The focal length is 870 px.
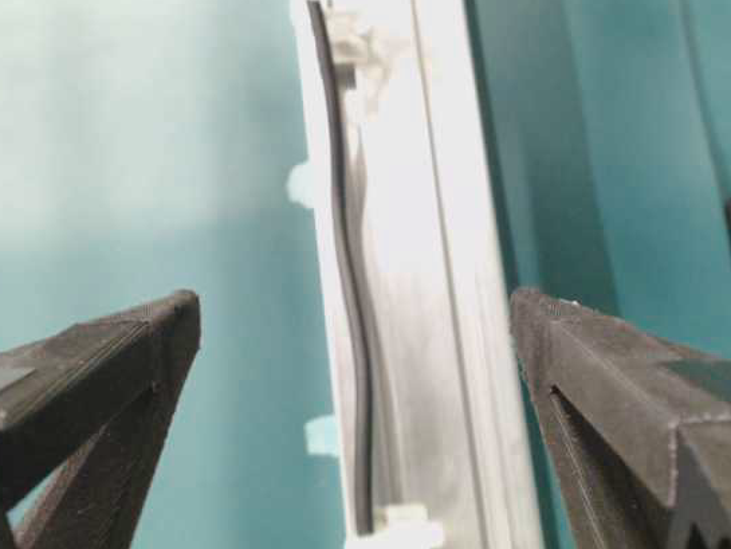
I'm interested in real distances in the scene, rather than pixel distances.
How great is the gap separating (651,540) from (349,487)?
0.540 feet

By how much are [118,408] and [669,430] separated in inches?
2.80

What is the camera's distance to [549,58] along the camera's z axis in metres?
0.337

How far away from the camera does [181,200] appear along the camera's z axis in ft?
1.058

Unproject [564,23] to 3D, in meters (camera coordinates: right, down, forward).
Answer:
(0.077, -0.098, 0.340)

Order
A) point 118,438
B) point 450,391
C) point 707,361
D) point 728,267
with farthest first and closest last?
point 728,267
point 450,391
point 118,438
point 707,361

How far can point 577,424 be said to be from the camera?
0.418 feet

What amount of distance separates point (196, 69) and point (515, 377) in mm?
168

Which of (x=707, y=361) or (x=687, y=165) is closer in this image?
(x=707, y=361)

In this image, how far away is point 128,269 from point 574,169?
0.168m

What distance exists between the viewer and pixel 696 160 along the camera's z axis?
326mm

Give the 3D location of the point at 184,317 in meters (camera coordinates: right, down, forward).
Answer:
(-0.030, 0.007, 0.145)

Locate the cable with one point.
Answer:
(348, 285)

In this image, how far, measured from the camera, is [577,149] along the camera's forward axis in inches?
12.88

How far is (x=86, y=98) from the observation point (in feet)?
1.092

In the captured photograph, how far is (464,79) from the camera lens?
318 mm

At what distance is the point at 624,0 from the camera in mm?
343

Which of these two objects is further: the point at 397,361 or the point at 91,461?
the point at 397,361
